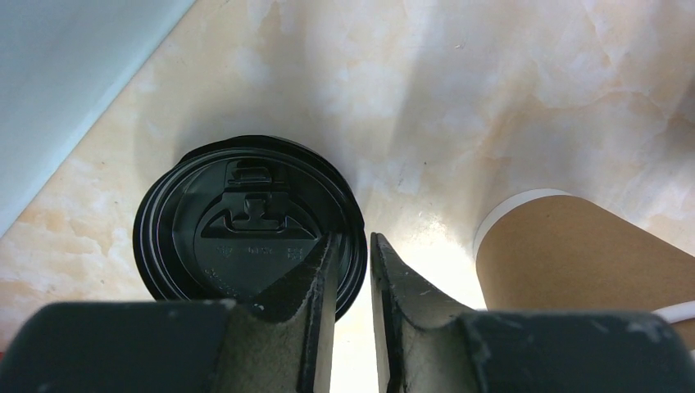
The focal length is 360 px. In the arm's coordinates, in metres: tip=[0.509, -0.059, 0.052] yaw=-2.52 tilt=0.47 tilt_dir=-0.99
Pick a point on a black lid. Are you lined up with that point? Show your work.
Black lid: pixel (239, 210)
Spot straight below the gripper: (353, 240)
Offset right in the picture ~ -0.046 m
Offset up in the picture ~ 0.012 m
Picture right, in the arm's axes = (cos(yaw), sin(yaw)) = (cos(-2.52), sin(-2.52)) = (-0.813, -0.582)
Picture up, in the arm's axes = (-sin(yaw), cos(yaw)) = (0.582, -0.813)
Move = offset right * picture right + offset up * picture up = -0.046 * (-0.813, -0.582) + 0.012 * (0.582, -0.813) = (0.044, 0.017) m
Target = tip + move = (0.509, -0.059) + (0.044, 0.017) = (0.553, -0.042) m
Distance to move = sqrt(0.044**2 + 0.017**2) = 0.047 m
Lined up (within 0.02 m)? 0.047 >= 0.02, so no
